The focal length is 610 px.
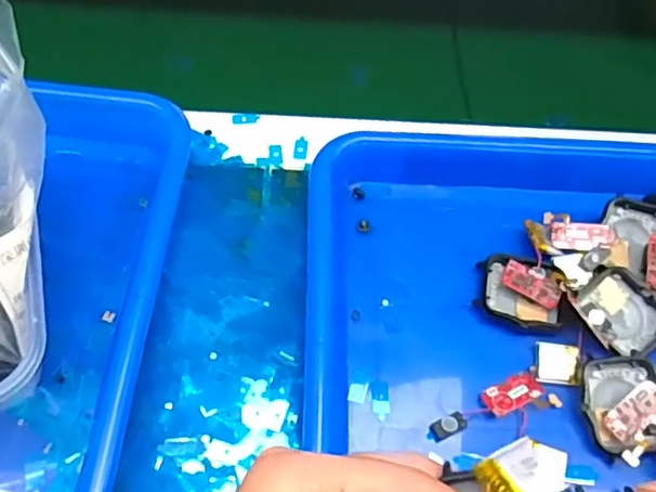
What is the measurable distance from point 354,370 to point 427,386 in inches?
1.40

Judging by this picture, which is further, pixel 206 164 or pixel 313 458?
pixel 206 164

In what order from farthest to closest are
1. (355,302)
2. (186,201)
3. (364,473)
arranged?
(186,201) > (355,302) > (364,473)

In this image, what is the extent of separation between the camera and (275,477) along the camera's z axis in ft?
0.588

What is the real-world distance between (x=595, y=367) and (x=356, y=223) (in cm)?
13.9

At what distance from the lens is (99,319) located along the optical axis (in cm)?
30.4

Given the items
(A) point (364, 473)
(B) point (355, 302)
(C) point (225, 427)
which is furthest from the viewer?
(B) point (355, 302)

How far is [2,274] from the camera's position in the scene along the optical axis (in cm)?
23.1

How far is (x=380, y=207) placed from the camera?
1.120 feet

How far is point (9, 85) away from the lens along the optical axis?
0.750 ft

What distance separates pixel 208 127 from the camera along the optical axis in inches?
14.63

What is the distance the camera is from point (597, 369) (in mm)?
293

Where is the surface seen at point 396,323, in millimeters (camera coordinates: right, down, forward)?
(35, 39, 310)

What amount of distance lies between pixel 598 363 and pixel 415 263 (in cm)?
10.1

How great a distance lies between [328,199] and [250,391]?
103mm

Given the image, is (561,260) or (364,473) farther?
(561,260)

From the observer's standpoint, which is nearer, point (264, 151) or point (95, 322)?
point (95, 322)

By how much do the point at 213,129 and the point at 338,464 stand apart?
0.240 metres

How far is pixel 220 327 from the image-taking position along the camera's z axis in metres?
0.306

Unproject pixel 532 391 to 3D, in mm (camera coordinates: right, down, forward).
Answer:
(97, 69, 290)

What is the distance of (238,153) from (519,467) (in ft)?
0.792

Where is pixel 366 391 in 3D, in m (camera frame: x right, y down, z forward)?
(0.018, 0.069, 0.292)

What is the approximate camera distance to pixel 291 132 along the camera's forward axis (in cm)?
37.3
